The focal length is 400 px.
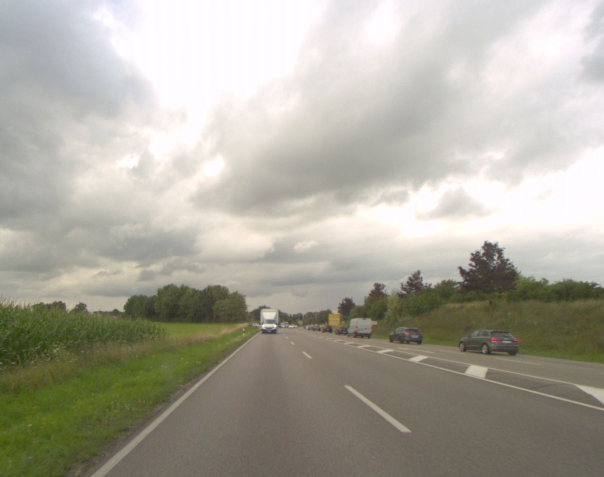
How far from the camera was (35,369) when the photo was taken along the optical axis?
30.3ft

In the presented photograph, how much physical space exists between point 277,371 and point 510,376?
7239mm

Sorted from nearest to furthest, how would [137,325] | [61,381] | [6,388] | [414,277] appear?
[6,388], [61,381], [137,325], [414,277]

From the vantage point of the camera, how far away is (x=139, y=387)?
893 cm

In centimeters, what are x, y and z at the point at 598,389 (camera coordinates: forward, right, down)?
(1012, 728, 377)

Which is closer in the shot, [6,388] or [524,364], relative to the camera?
[6,388]

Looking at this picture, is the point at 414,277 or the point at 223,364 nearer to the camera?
the point at 223,364

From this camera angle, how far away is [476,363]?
16794mm

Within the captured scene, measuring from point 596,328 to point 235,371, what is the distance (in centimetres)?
2316

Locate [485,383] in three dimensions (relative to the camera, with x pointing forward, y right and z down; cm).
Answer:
(1055, 480, 384)

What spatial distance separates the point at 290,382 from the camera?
10.5 meters

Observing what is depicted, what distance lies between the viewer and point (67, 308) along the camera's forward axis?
59.6 ft

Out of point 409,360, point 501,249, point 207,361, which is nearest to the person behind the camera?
point 207,361

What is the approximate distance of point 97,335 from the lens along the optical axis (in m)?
14.7

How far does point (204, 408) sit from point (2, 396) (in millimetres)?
4367

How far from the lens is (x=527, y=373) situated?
13371 millimetres

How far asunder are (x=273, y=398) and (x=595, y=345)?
23393 mm

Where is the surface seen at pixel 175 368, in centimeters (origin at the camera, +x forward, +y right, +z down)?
(1377, -468, 467)

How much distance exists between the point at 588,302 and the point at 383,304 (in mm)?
41264

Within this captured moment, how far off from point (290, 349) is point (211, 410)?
16.5 m

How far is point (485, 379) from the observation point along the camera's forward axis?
37.6 feet

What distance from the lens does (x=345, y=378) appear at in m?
11.2
